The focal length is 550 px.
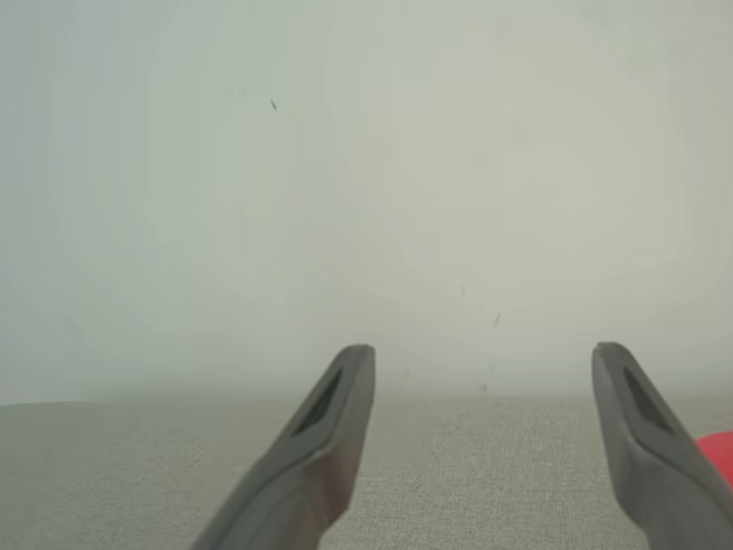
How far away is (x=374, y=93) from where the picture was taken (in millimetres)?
506

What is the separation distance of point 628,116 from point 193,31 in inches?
15.46

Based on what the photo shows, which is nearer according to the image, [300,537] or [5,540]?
[300,537]

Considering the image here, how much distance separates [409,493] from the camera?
1.160ft

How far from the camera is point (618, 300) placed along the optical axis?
0.491m

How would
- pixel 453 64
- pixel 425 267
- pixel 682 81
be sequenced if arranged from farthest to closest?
1. pixel 425 267
2. pixel 453 64
3. pixel 682 81

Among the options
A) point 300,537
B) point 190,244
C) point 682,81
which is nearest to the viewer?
point 300,537

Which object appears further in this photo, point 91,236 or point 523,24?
point 91,236

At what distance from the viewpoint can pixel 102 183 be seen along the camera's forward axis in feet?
2.197

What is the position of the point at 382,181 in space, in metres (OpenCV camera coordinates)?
(0.016, -0.088, 0.540)

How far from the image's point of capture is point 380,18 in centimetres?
47.5

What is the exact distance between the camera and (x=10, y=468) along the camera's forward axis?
19.99 inches

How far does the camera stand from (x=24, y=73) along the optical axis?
64.1 centimetres

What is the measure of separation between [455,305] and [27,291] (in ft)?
1.826

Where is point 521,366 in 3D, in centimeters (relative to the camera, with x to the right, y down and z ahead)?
(16.2, 9.7, 56.4)

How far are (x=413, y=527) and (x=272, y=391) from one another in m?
0.413

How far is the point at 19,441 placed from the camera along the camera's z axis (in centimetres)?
55.4

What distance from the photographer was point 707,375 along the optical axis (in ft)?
1.582

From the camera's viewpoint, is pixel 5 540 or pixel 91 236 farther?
pixel 91 236

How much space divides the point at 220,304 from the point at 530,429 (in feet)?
1.369

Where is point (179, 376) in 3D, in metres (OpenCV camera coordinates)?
(-0.231, 0.130, 0.761)

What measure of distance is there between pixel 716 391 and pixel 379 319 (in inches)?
14.18

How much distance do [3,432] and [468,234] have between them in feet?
1.533
